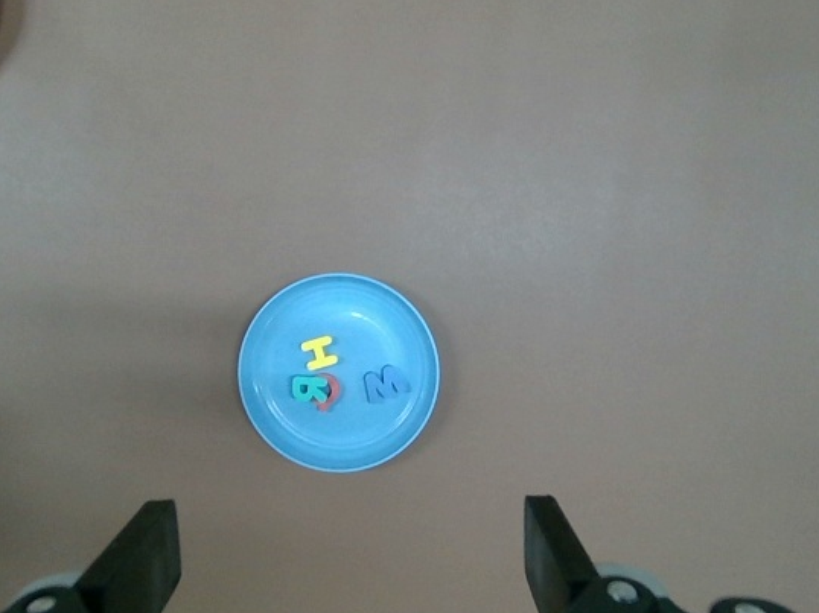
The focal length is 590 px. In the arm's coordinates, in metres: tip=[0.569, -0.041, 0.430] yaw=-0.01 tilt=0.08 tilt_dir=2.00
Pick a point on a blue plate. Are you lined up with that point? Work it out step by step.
Blue plate: pixel (338, 356)
Where the gripper would land: (391, 332)
Offset right in the picture ≈ -0.053 m
Offset up in the picture ≈ -0.025 m
Picture right, in the arm's axes = (cos(yaw), sin(yaw)) = (cos(-0.01), sin(-0.01)) = (1.000, -0.010)
Picture up, in the arm's axes = (-sin(yaw), cos(yaw)) = (0.010, 1.000)
Move = offset right × picture right + offset up × picture up = -0.053 × (1.000, -0.010) + (-0.025) × (0.010, 1.000) = (-0.053, -0.024) m
New position = tip + move = (0.569, -0.041) + (-0.053, -0.024) = (0.516, -0.065) m
Distance to move = √((-0.053)² + (-0.024)²) = 0.058 m
Lined up (within 0.02 m)? 0.058 ≥ 0.02, so no
